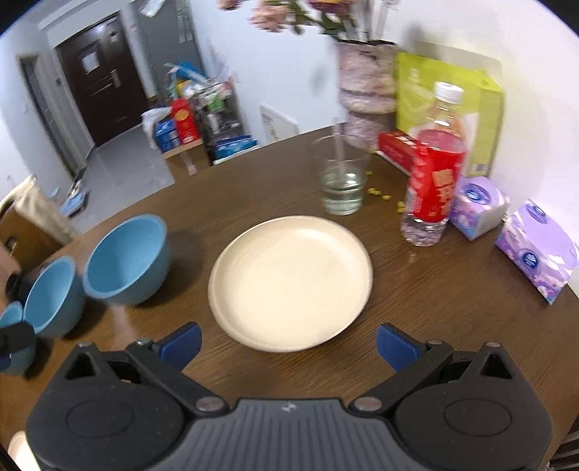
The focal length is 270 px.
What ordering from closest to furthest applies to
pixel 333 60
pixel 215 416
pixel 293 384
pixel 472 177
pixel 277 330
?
pixel 215 416
pixel 293 384
pixel 277 330
pixel 472 177
pixel 333 60

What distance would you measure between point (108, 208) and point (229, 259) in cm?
236.5

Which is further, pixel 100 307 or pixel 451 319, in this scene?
pixel 100 307

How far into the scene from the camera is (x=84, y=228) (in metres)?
1.92

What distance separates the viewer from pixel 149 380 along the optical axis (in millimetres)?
67

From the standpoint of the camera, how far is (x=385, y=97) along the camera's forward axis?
1.408ft

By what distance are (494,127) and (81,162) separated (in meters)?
4.55

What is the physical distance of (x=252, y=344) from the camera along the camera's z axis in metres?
0.28

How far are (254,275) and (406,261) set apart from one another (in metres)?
0.21

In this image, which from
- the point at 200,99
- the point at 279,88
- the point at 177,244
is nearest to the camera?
the point at 177,244

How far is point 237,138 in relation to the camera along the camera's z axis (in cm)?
180.7

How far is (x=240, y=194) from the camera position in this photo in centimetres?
49.1

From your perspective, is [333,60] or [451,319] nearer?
[451,319]

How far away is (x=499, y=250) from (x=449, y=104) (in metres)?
0.25

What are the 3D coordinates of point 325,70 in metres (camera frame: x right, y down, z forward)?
(0.104, -0.578, 0.665)

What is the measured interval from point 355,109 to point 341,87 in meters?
0.06

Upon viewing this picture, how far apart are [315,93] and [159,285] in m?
0.79

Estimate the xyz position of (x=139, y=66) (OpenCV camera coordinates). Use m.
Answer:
(-2.454, -3.118, 2.963)

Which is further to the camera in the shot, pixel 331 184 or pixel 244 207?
pixel 244 207

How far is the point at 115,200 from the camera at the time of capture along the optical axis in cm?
211.3

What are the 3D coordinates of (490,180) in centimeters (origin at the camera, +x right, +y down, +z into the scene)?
(35.7, -14.1, 36.7)

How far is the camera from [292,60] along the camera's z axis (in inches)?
31.14

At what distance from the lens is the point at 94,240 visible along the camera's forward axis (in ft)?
1.59
